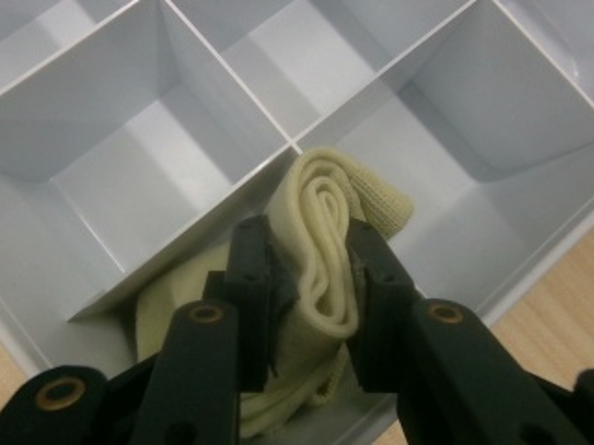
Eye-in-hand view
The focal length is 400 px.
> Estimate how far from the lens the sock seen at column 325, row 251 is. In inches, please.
~3.5 inches
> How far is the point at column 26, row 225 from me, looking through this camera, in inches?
~4.6 inches
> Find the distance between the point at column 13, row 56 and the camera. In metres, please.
~0.158 metres
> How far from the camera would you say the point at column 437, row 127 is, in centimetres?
~17.6 centimetres
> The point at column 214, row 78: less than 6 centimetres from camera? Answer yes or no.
no
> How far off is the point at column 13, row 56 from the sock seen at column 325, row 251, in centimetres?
~16.1 centimetres
